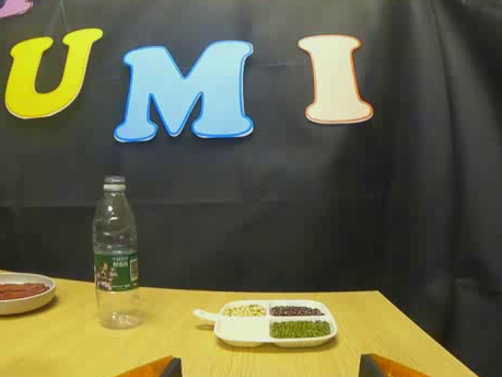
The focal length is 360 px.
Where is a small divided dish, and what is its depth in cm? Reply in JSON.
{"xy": [242, 331], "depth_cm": 40.0}
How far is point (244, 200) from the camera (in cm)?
80.4
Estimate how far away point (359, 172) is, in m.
0.81
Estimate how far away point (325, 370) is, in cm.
33.4
